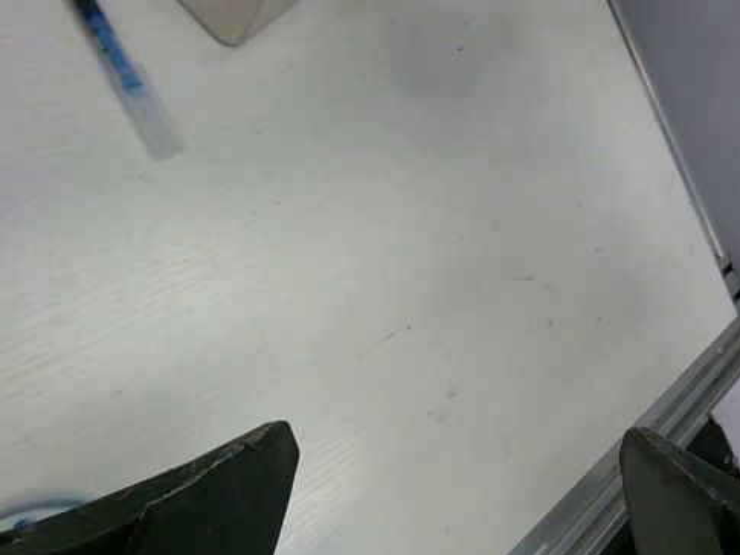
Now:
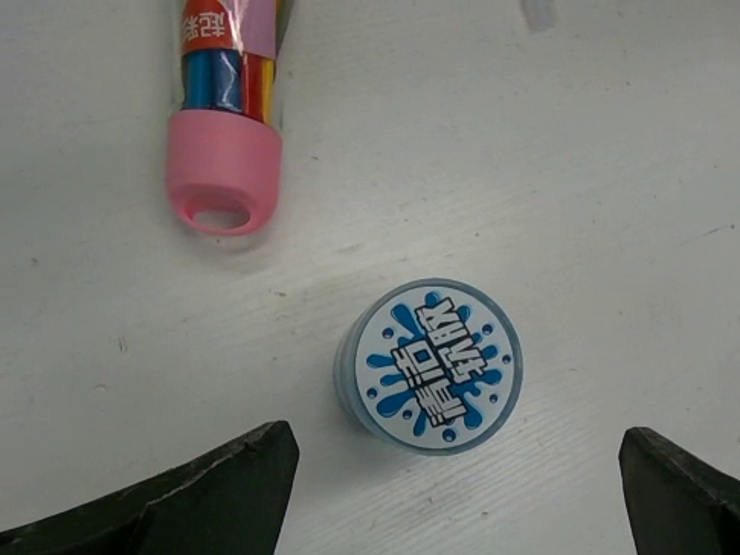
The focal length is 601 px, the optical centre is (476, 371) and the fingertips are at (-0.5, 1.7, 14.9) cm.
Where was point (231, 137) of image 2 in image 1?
out of view
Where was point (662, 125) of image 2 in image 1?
[322, 241]
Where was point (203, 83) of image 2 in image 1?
out of view
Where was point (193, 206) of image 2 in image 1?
out of view
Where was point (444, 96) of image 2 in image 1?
[52, 243]
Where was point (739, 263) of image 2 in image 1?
[420, 362]
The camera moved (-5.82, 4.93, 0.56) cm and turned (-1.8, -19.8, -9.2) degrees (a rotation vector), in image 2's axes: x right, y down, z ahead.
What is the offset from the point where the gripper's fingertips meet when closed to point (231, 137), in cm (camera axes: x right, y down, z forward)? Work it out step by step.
Same point in image 1: out of view, so can't triangulate
Depth by eye: about 22.2 cm
Right of the camera: about -9.2 cm
Down from the camera: about -8.7 cm
From the fingertips = (right, down, depth) - fingertips = (-9.2, -8.7, 22.2) - (-0.5, 1.7, 14.9) = (-8.7, -10.4, 7.3) cm
Between the fingers? no
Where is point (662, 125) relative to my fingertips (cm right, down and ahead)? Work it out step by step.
Same point in image 1: (322, 241)
Lens distortion: small
With the camera's turn undone = (322, 241) rotated by (1.8, 19.8, 9.2) degrees = (556, 218)
Parallax in x = 556 - 662 = -106 px
Pixels from centre = 556 - 476 = 80 px
Depth = (focal length * move right - pixels from centre * move ahead) / parallax = (601 * (-5.82) - 80 * 0.56) / (-106) = (-3497.82 - 44.8) / (-106) = -3542.62 / (-106) = 33.4 cm
Right of the camera = (x - centre x) * depth / focal length = (662 - 476) * 33.4 / 601 = 10.3 cm
Down from the camera = (y - centre y) * depth / focal length = (125 - 371) * 33.4 / 601 = -13.7 cm
From the fingertips = (right, down, depth) - fingertips = (10.3, -13.7, 33.4) - (-0.5, 1.7, 14.9) = (10.8, -15.4, 18.5) cm
Between the fingers? no
